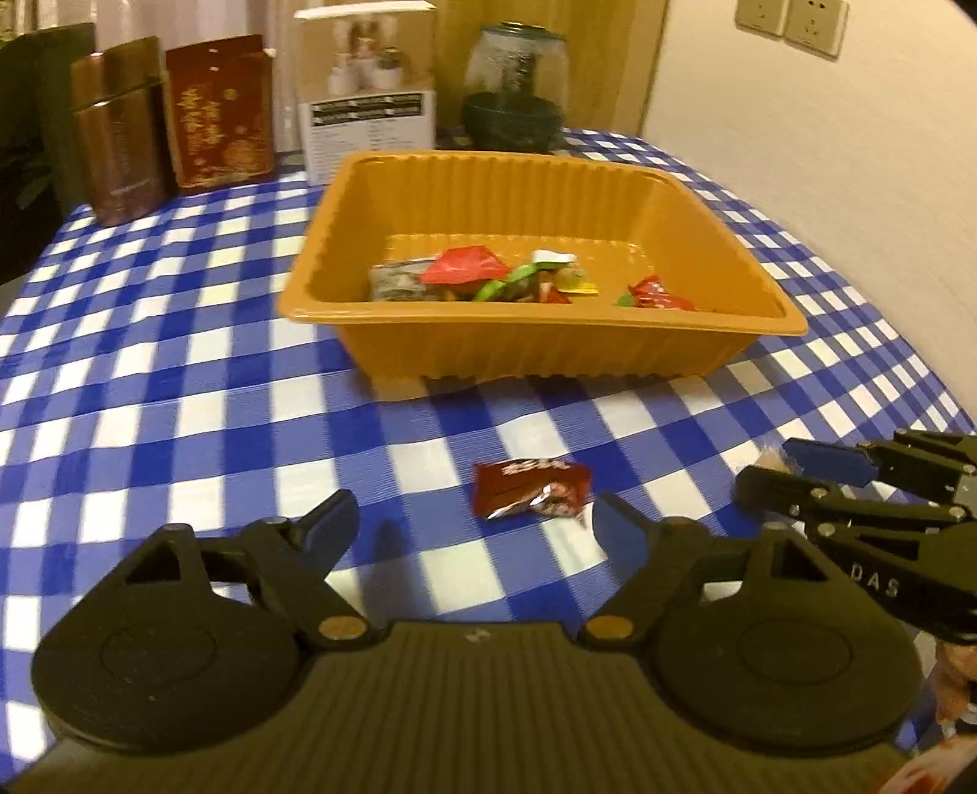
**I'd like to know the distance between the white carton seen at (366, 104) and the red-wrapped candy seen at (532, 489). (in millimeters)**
391 mm

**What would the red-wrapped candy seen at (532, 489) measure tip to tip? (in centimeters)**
5.5 cm

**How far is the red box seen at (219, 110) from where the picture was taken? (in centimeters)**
34.5 cm

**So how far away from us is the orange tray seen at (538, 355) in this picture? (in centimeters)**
22.9 cm

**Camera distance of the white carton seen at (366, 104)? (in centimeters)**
37.5 cm

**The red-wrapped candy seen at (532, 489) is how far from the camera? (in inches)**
7.6 in

